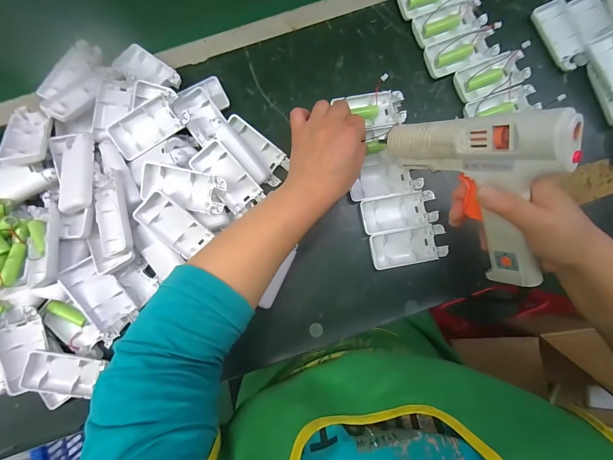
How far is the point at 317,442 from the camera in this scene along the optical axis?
222 millimetres

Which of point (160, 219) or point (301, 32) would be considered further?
point (301, 32)

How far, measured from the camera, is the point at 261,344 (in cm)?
38.1

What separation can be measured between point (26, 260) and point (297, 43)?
0.429m

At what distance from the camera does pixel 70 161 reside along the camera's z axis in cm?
34.9

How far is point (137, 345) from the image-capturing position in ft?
0.802

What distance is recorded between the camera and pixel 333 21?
414 millimetres

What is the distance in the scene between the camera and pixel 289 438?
0.720 feet

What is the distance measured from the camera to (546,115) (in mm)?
232

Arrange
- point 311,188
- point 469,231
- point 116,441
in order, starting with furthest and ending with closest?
1. point 469,231
2. point 311,188
3. point 116,441

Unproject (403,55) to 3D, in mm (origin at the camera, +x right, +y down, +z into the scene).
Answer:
(136, -243, 417)

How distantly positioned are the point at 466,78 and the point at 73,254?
1.791 ft

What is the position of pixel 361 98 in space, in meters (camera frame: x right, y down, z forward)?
(0.073, -0.175, 0.398)

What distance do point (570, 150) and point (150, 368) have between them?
1.195 feet

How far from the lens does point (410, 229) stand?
38.1 cm

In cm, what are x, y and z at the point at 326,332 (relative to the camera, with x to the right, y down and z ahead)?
(2.5, 13.1, 38.4)

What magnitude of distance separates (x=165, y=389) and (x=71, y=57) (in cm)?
44.9

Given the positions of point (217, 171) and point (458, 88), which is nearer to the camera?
point (217, 171)

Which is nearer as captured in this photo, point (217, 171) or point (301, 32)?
point (217, 171)

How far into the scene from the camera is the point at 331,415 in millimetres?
235

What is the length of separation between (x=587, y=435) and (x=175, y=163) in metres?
0.433

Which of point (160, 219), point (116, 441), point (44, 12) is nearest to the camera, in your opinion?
point (116, 441)

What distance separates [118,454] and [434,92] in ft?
1.638
